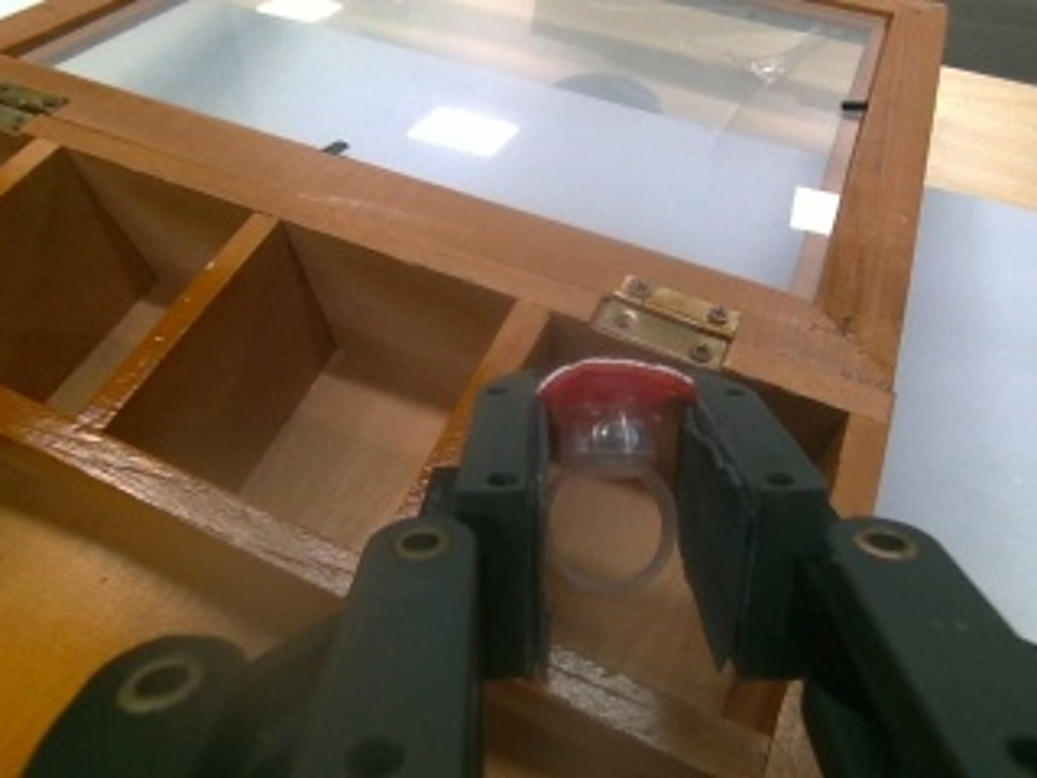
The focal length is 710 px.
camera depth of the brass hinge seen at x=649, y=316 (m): 0.136
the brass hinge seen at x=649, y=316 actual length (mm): 25
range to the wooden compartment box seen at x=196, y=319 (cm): 13.5
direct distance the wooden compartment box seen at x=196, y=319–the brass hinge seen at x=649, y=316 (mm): 88
